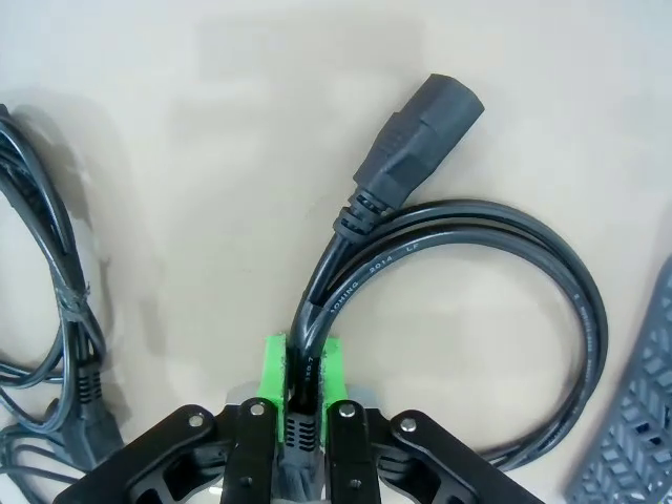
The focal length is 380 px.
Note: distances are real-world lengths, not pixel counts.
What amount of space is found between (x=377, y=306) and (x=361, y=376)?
34 millimetres

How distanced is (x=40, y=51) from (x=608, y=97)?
0.779 ft

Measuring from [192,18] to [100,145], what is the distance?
59 millimetres

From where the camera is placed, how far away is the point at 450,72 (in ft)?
0.39

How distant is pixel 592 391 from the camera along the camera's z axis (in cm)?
15.9

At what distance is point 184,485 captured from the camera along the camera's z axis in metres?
0.09

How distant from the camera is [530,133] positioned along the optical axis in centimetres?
12.6

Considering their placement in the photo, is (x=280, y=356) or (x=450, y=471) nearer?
(x=450, y=471)

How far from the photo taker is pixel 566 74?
0.12 m

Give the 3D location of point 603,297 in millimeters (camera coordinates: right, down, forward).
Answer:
(128, 18, 151)

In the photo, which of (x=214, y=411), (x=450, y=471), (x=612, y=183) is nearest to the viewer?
(x=450, y=471)

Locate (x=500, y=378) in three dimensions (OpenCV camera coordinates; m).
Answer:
(0.077, 0.055, 0.163)

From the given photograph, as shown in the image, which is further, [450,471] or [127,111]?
[127,111]

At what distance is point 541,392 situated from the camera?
0.17m

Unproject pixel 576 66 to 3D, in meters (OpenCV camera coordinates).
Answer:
(0.095, -0.077, 0.116)

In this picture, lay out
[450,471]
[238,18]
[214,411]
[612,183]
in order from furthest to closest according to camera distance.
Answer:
[214,411]
[612,183]
[238,18]
[450,471]

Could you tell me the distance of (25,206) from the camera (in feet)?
0.35

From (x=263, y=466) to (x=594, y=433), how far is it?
219 mm

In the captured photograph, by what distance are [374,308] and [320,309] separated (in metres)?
0.03

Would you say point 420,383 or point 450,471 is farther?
point 420,383

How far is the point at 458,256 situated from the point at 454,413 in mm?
80

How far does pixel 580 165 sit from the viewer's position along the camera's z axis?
130 mm

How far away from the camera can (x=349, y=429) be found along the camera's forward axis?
0.304 ft
